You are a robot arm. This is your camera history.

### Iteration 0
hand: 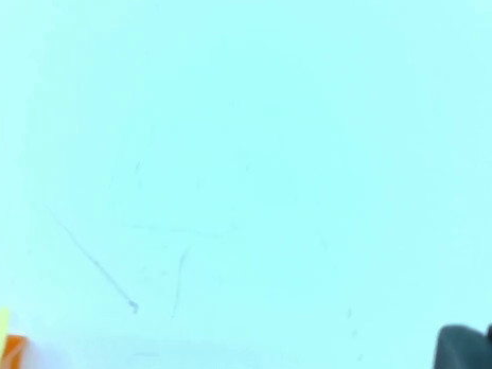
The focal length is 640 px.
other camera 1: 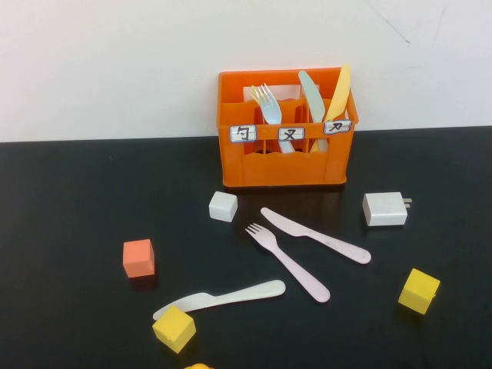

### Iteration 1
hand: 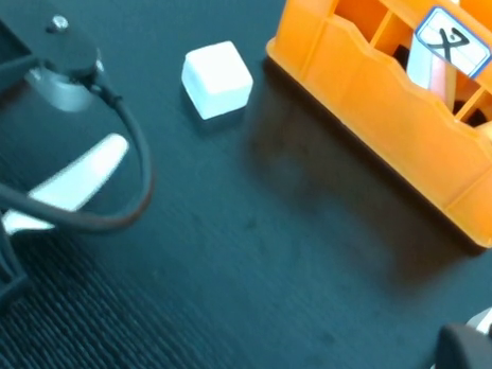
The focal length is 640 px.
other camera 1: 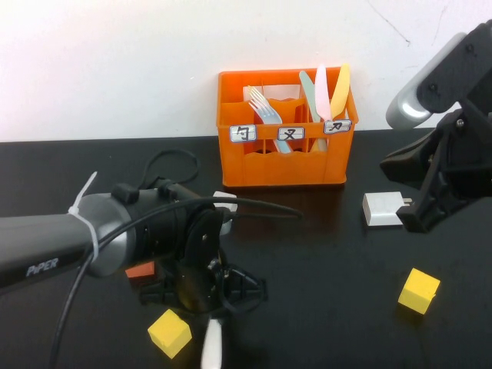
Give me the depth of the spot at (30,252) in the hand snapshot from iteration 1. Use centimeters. 35.5 cm

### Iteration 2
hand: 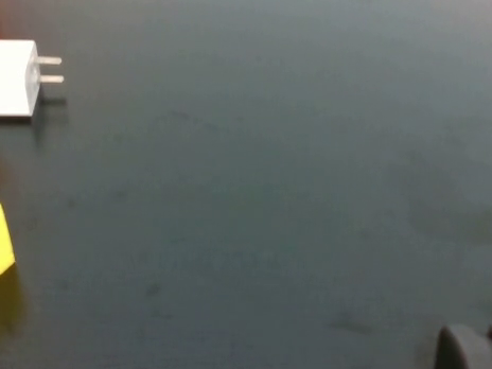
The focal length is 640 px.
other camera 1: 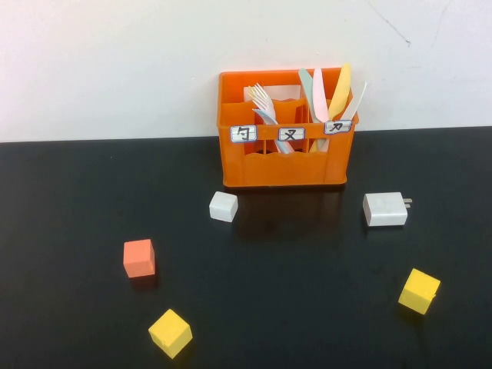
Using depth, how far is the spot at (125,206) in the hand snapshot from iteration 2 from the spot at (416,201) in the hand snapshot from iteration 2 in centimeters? 15.8 cm
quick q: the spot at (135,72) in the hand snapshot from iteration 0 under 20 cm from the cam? nope
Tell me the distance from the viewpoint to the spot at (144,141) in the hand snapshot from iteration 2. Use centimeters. 37.5 cm
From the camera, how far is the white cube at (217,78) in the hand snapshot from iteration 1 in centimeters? 41.0 cm
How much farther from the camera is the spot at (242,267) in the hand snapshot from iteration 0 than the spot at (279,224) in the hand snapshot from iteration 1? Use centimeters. 20.8 cm
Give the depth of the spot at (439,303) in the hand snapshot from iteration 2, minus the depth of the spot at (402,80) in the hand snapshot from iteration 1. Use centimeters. -7.4 cm
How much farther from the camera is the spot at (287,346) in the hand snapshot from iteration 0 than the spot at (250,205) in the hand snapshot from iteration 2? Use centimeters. 27.4 cm
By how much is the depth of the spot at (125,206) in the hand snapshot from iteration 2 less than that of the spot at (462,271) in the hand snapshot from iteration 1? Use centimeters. 7.6 cm
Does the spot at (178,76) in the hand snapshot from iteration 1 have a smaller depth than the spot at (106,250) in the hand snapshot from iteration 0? yep
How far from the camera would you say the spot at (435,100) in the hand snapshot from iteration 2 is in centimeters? 43.7 cm
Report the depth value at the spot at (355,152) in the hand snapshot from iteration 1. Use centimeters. 43.2 cm
